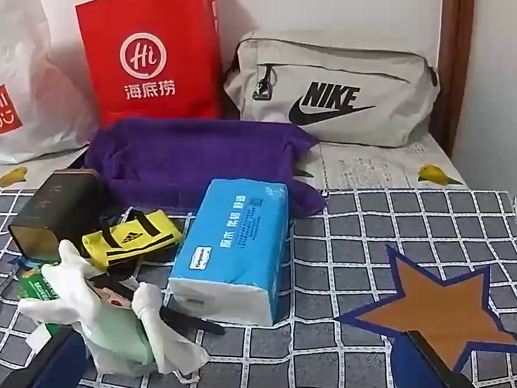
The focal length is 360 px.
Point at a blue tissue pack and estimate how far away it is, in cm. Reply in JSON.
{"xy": [226, 269], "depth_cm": 30.5}
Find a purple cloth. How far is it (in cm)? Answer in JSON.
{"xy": [151, 164], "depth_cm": 55.8}
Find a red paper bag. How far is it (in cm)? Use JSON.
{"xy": [151, 42], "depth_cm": 53.8}
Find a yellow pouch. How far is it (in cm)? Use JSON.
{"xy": [128, 240], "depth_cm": 39.9}
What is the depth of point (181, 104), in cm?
61.1
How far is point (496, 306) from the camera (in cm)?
29.9
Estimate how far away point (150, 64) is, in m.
0.564
